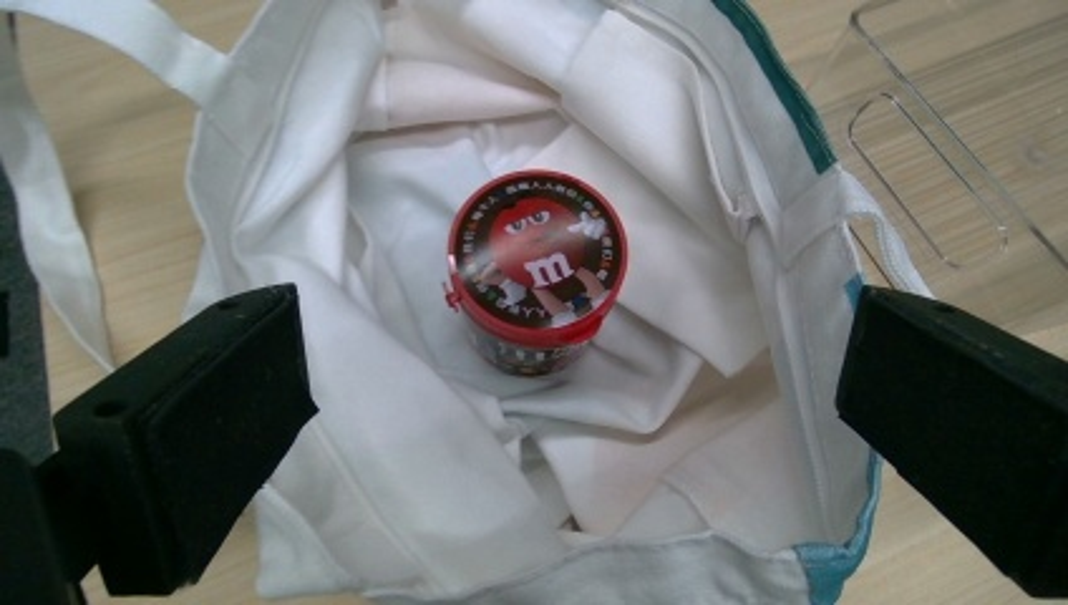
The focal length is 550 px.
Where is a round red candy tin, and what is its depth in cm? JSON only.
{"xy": [535, 238], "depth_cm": 19.2}
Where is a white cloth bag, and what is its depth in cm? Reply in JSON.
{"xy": [442, 507], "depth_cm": 17.2}
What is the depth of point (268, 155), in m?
0.223
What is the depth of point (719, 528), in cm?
17.2
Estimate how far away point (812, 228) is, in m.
0.182
